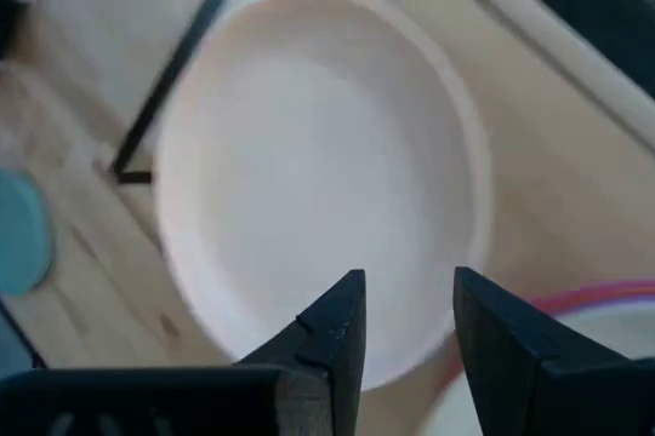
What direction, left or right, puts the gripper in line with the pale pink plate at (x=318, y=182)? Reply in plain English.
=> The lateral correction needed for the pale pink plate at (x=318, y=182) is to the left.
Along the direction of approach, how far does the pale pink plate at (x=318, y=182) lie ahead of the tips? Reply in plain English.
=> Depth-wise, along the approach, the pale pink plate at (x=318, y=182) lies in front of the fingers by 11.0 cm.
